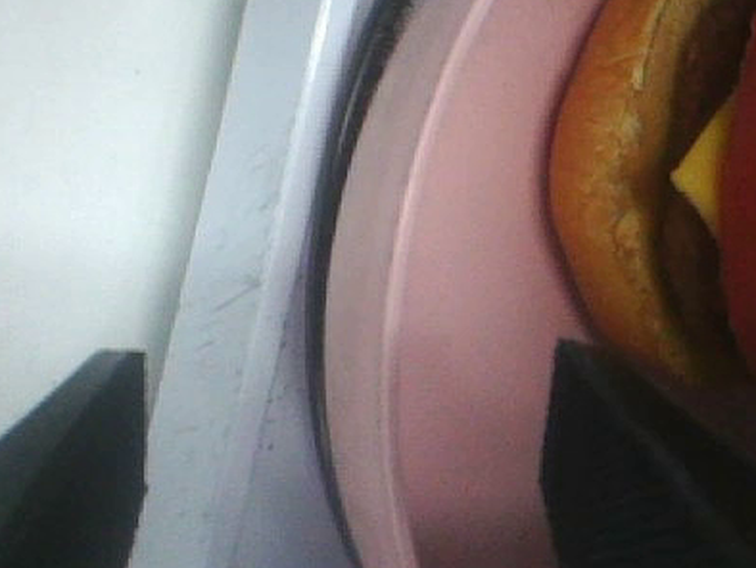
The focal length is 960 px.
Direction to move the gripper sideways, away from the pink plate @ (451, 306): left.
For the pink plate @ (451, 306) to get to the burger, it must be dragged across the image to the right.
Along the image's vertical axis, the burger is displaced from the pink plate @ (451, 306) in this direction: up.
